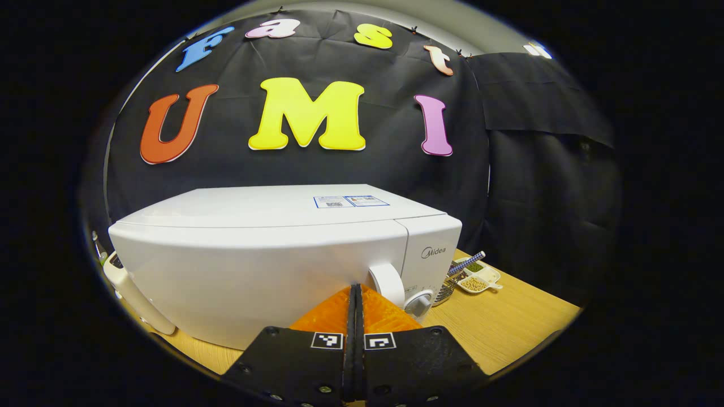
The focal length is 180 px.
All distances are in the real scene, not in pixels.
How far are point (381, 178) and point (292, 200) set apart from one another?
0.392 meters

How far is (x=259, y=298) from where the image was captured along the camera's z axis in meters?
0.110

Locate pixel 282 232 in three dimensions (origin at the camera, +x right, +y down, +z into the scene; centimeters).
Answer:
(-5.6, 2.1, 11.9)

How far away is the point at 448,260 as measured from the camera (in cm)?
17.0

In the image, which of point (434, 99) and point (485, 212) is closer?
point (434, 99)

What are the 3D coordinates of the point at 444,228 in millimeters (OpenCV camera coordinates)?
(76, 22, 151)

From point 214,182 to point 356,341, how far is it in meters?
0.506

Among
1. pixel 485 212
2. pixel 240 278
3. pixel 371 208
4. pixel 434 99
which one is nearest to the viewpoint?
pixel 240 278

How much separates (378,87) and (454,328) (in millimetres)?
798

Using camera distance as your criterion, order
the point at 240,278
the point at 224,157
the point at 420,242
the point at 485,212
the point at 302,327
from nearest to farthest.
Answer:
the point at 302,327, the point at 240,278, the point at 420,242, the point at 224,157, the point at 485,212

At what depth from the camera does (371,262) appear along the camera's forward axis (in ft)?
0.435

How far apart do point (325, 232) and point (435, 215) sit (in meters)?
0.114

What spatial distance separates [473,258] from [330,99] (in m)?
0.601

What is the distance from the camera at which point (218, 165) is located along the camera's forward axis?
14.03 inches

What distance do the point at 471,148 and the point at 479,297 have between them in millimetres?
715

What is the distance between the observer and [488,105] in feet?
2.106

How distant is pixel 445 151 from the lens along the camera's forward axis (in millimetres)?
626

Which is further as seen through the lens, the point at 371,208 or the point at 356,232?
the point at 371,208

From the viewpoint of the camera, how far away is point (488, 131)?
710 mm

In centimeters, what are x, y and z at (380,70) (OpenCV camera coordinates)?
(7.5, -58.4, 49.7)

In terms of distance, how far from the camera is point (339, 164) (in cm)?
51.0

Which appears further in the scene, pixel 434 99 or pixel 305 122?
pixel 434 99

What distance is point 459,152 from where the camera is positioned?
0.667m
